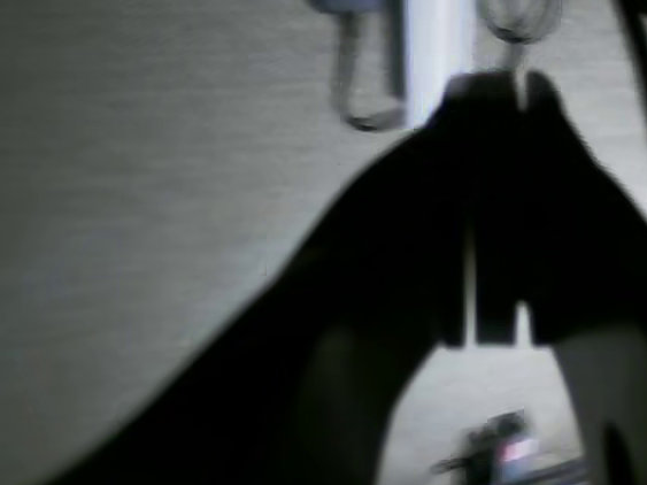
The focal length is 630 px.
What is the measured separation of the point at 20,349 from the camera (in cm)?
90.9

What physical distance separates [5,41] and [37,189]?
0.163 m

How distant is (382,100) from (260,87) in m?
0.129

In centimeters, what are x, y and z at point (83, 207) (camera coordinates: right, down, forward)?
(-25.0, -4.2, 77.6)

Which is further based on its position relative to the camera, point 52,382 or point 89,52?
point 52,382

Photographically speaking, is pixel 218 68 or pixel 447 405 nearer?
pixel 218 68

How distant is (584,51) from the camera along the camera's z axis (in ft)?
2.064

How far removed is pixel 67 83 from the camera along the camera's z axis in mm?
680

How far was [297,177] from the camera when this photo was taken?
76.7 cm

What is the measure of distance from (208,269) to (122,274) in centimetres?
9.5

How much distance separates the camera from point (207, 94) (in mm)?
694

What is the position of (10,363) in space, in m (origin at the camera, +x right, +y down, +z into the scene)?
(-0.370, 0.145, 0.923)

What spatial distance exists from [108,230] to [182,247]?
0.079 m

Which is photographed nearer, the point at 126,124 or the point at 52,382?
the point at 126,124

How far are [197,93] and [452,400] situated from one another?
0.659 meters

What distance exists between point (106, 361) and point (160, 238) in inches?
8.67

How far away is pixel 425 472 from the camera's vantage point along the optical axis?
3.894 feet

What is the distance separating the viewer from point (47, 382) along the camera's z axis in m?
0.952

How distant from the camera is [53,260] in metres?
0.822

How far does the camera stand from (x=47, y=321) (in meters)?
0.883

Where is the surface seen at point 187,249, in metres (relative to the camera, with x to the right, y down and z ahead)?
(-0.153, 0.006, 0.827)
